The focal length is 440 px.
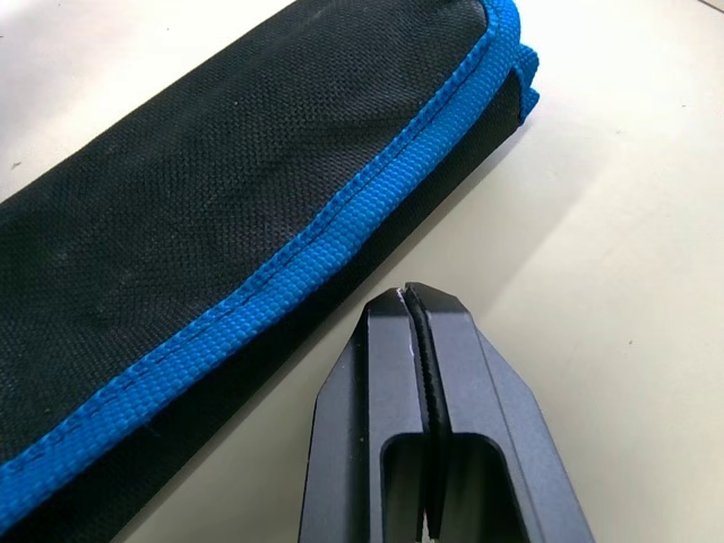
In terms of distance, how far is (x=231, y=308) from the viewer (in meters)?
0.08

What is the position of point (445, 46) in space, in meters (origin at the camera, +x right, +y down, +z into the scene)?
(0.019, -0.050, 0.100)

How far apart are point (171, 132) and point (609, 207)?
0.11 metres

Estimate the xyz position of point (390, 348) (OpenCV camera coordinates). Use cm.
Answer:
(0.4, 1.3, 7.0)

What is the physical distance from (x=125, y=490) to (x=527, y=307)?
93mm

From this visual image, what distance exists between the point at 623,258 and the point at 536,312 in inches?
1.08

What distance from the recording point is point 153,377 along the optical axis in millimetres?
76

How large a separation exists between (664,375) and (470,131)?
0.07m

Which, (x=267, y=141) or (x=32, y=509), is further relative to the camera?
(x=267, y=141)

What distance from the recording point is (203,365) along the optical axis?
0.08m

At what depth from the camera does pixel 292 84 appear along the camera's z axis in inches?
4.02

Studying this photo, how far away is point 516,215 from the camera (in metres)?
0.12

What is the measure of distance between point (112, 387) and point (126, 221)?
3.7cm

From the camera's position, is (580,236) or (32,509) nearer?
(32,509)

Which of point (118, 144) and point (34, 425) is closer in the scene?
point (34, 425)

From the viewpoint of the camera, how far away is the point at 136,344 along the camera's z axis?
0.08 m

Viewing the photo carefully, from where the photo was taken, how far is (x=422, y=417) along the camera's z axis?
0.06m

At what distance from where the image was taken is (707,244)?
10.9cm

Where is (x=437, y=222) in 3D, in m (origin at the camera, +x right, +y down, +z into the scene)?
(0.019, -0.012, 0.115)

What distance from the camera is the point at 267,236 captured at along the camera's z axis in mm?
88

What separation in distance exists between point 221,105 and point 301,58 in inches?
0.88
